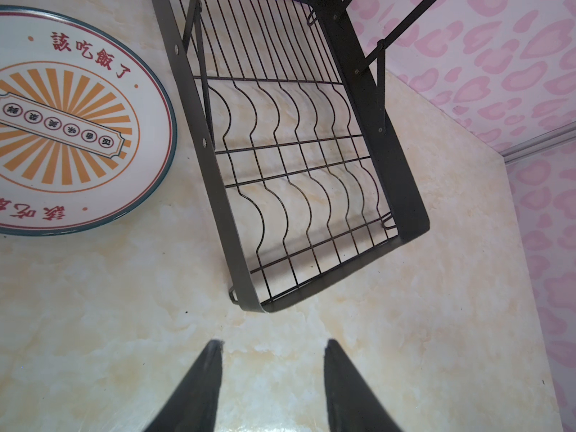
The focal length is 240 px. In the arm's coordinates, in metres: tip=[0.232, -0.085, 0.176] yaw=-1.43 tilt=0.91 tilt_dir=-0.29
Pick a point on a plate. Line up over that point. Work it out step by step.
Plate: at (55, 126)
Going straight down, the gripper lands at: (192, 323)
Gap right in the image ≈ -0.138 m
Gap up in the image ≈ 0.162 m
Image right, in the arm's axes = (cos(yaw), sin(yaw)) = (cos(-1.43), sin(-1.43)) = (0.140, -0.990)
Image up, in the arm's axes = (-sin(yaw), cos(yaw)) = (0.990, 0.140)
Move = gap right × image right + gap up × image up = -0.138 × (0.140, -0.990) + 0.162 × (0.990, 0.140) = (0.141, 0.159) m
New position = tip + move = (0.232, -0.085) + (0.141, 0.159) = (0.373, 0.074) m
Distance to move = √(0.141² + 0.159²) = 0.213 m
Lined up before moving (within 0.02 m)? 0.213 ≥ 0.02, so no
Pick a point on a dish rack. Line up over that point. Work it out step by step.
Dish rack: at (315, 198)
Going straight down, the gripper lands at: (192, 323)
Gap right in the image ≈ 0.149 m
Gap up in the image ≈ 0.145 m
Image right, in the arm's axes = (cos(yaw), sin(yaw)) = (cos(-1.43), sin(-1.43)) = (0.140, -0.990)
Image up, in the arm's axes = (-sin(yaw), cos(yaw)) = (0.990, 0.140)
Move = gap right × image right + gap up × image up = 0.149 × (0.140, -0.990) + 0.145 × (0.990, 0.140) = (0.164, -0.127) m
New position = tip + move = (0.232, -0.085) + (0.164, -0.127) = (0.396, -0.212) m
Distance to move = √(0.164² + (-0.127)²) = 0.207 m
Lined up before moving (within 0.02 m)? 0.207 ≥ 0.02, so no
